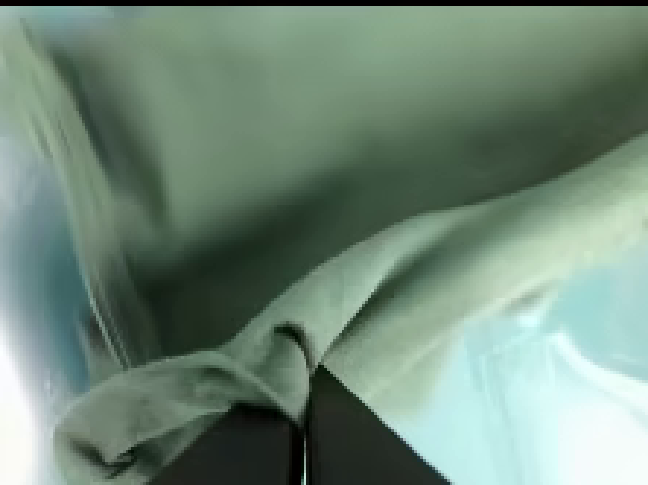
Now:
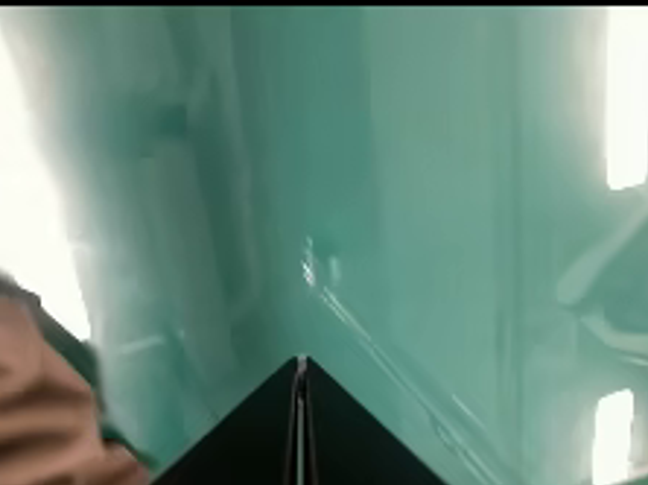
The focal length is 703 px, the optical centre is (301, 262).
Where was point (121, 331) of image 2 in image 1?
out of view
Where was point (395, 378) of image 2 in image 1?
out of view
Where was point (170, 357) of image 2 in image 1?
out of view
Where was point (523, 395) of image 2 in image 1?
out of view
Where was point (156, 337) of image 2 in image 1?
out of view
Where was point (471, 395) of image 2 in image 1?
out of view
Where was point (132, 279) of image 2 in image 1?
out of view
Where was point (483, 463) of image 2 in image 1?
out of view
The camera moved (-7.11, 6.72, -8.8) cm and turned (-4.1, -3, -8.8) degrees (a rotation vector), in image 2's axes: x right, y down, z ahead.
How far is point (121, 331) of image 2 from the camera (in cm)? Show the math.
Match in image 1: out of view, so can't triangulate
Depth ~ 37.5 cm
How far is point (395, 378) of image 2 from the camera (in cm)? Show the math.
Match in image 1: out of view, so can't triangulate
Depth ~ 43.8 cm
